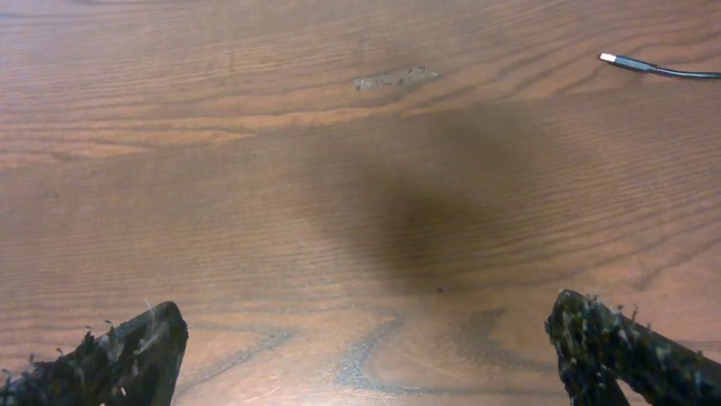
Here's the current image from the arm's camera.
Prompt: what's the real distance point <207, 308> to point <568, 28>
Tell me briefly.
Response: My estimate is 0.429 m.

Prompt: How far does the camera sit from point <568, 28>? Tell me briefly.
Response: Maybe 0.366 m.

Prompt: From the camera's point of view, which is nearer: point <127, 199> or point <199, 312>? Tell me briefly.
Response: Point <199, 312> sits closer.

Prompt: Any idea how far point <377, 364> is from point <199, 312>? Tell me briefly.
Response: It comes to 0.146 m.

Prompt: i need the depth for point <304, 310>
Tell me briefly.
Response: 0.284 m.

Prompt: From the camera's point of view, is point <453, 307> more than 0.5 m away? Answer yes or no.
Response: No

